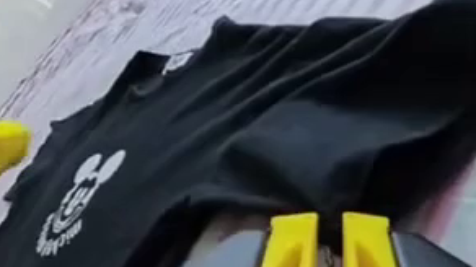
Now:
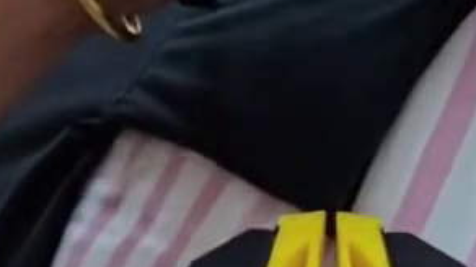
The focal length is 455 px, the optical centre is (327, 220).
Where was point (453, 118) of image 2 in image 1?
out of view
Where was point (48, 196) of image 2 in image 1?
out of view
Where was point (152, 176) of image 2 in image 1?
out of view
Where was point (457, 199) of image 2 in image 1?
out of view
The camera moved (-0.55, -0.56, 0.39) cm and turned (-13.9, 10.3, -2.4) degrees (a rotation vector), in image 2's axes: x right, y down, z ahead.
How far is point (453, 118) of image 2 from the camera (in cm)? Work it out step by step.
Match in image 1: out of view, so can't triangulate
Estimated depth: about 18.5 cm
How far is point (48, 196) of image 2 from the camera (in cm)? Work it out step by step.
Match in image 1: out of view, so can't triangulate
Estimated depth: about 26.1 cm
